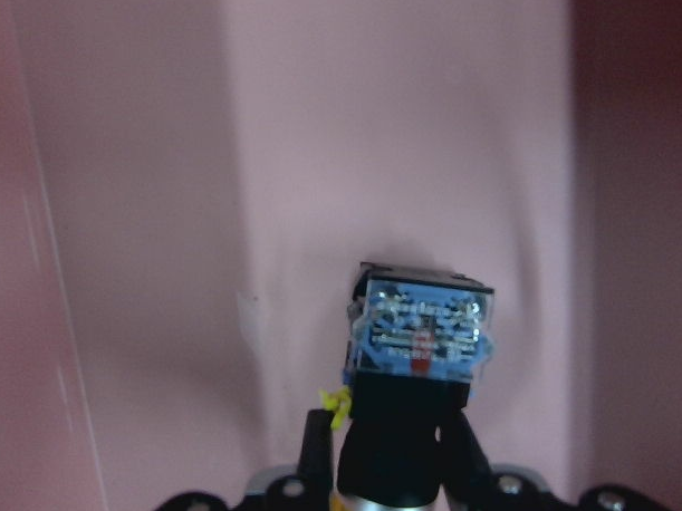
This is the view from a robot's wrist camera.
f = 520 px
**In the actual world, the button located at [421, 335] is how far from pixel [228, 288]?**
Somewhere around 6.1 centimeters.

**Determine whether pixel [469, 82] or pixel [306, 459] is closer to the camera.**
Pixel [306, 459] is nearer.

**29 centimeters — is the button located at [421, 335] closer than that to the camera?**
Yep.

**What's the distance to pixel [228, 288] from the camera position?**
Approximately 15.8 centimeters.

